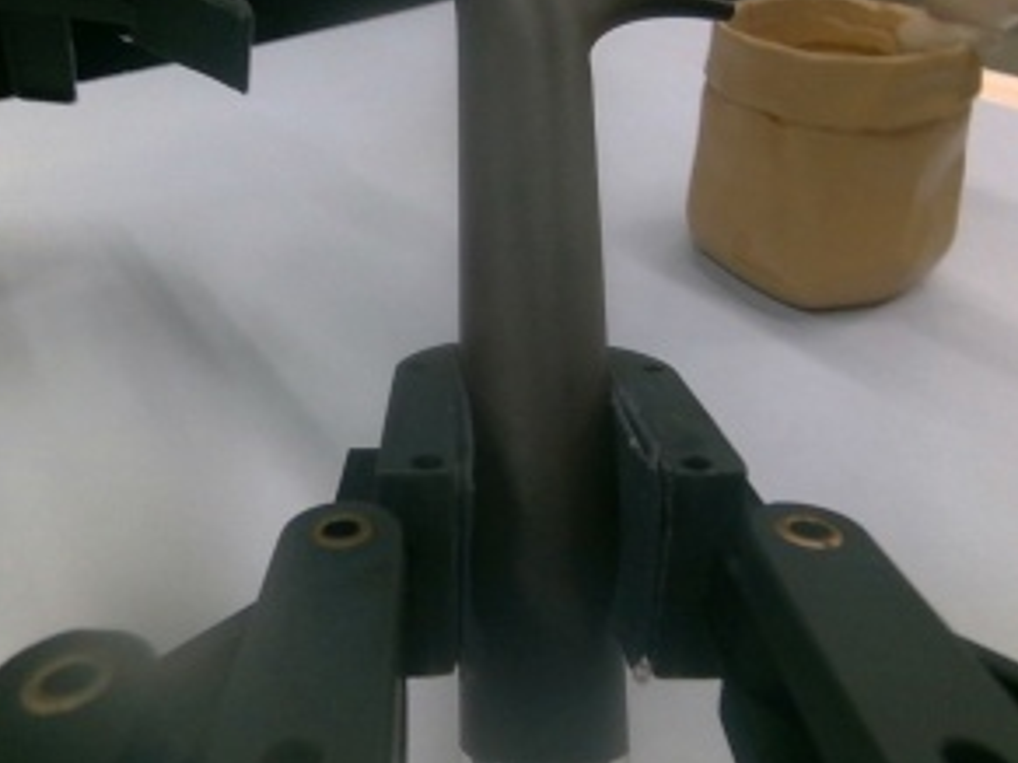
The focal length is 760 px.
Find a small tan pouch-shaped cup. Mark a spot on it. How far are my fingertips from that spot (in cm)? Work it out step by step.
Where the fingertips would meet: pixel (520, 407), depth ≈ 11.2 cm
Small tan pouch-shaped cup: pixel (823, 194), depth ≈ 21.9 cm
Ahead = object depth - fingertip depth = 21.9 - 11.2 = 10.7 cm
Right of the fingertips ≈ 9.6 cm
Down from the fingertips ≈ -5.5 cm
Total distance = √(ahead² + right² + down²) = √(10.7² + 9.6² + (-5.5)²) = 15.4 cm
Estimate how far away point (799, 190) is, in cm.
22.3
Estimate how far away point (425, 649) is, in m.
0.070
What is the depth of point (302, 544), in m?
0.063
